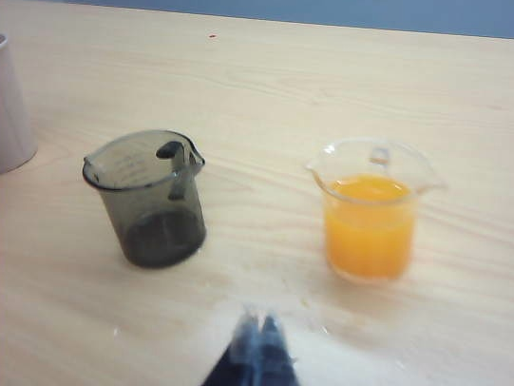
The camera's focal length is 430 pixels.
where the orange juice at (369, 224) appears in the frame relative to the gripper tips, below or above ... above
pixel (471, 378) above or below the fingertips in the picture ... below
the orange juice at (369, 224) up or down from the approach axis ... down
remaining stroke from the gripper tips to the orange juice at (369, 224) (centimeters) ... 10.8
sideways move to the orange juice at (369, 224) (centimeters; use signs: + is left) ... -4.1
